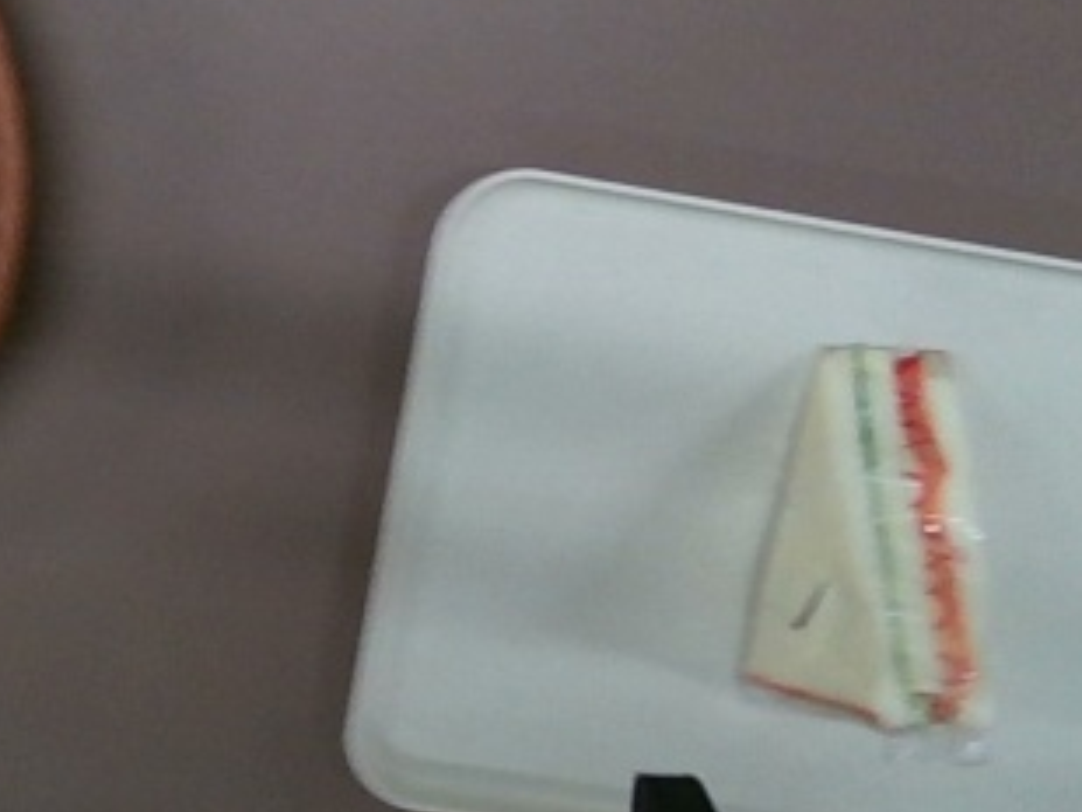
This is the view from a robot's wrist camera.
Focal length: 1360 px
[request] Compared with the spot now at the image centre, does the sandwich slip out of the picture later or earlier when the camera turns left?
(1) later (2) earlier
[reply] (2)
[request] If this photo were cropped to just its left half, would most of the sandwich survive the crop?
(1) yes (2) no
[reply] (2)
